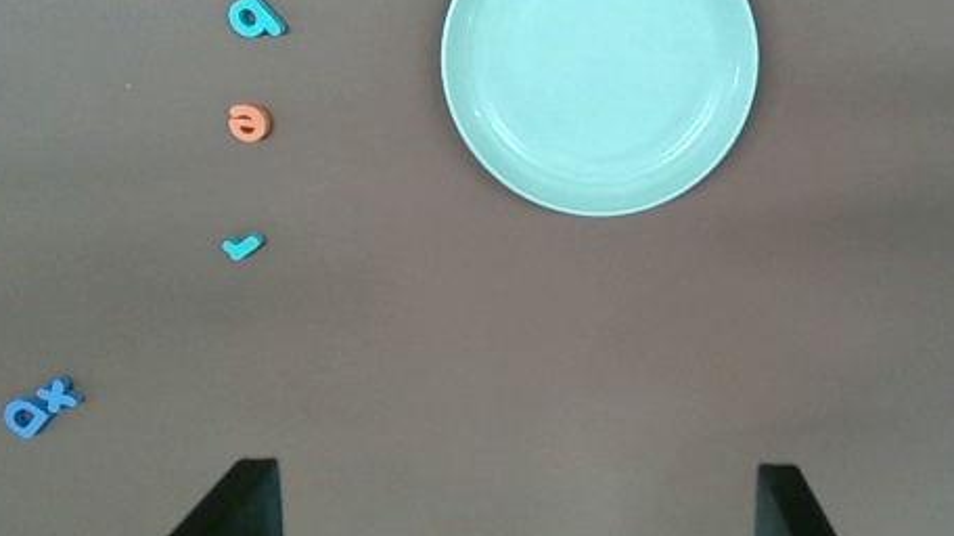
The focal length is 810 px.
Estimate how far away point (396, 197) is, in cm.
56.5
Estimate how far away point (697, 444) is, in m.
0.619
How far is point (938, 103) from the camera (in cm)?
53.4
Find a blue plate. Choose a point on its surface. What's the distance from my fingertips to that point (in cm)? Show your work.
Where the fingertips would meet: at (527, 482), depth ≈ 16.4 cm
Blue plate: at (601, 32), depth ≈ 52.3 cm
Ahead = object depth - fingertip depth = 52.3 - 16.4 = 35.9 cm
Right of the fingertips ≈ 2.4 cm
Down from the fingertips ≈ -16.0 cm
Total distance = √(ahead² + right² + down²) = √(35.9² + 2.4² + (-16.0)²) = 39.4 cm
